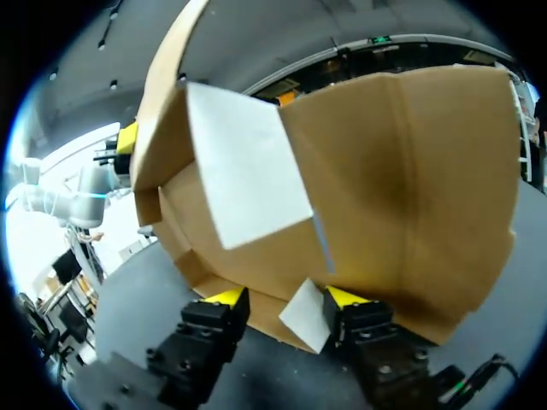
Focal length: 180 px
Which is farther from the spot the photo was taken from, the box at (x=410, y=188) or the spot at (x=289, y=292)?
That's the spot at (x=289, y=292).
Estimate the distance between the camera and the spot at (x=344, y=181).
Its depth is about 6.6 cm.
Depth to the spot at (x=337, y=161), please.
The spot at (x=337, y=161) sits about 6.3 cm away.
